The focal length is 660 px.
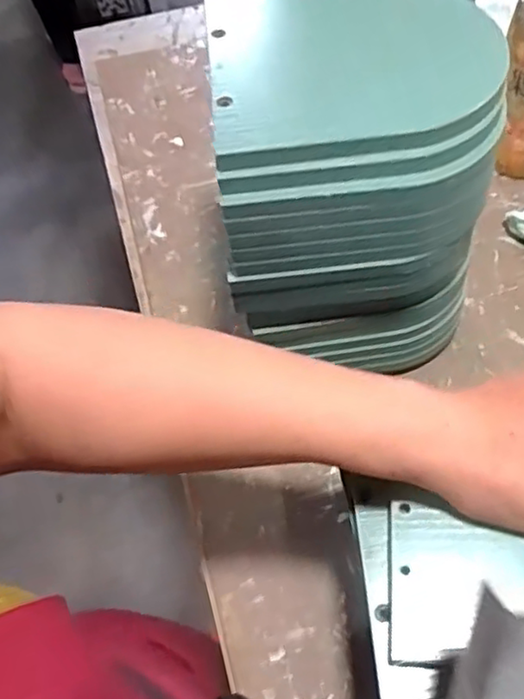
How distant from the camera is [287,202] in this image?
37.0cm

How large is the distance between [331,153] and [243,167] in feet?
0.154

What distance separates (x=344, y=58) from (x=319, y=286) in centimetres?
13.6

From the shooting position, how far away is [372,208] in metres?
0.372

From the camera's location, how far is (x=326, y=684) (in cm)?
41.5

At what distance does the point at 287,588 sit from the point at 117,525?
111.0 cm

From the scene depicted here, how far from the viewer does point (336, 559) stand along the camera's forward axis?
46.2 centimetres

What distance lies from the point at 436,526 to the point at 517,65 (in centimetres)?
40.7

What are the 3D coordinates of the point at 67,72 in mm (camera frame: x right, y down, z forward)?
(-683, -1013, 2627)

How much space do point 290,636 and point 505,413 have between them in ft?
0.729

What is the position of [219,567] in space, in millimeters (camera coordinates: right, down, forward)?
(-26, 154, 468)

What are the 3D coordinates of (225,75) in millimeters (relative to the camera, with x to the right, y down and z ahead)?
(-17, -158, 397)

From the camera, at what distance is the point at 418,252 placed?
406 mm

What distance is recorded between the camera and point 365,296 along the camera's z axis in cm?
43.9

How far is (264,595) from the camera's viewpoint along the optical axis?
45.3cm

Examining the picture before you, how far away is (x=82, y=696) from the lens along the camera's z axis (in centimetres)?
23.8

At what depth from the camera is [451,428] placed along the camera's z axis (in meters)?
0.303
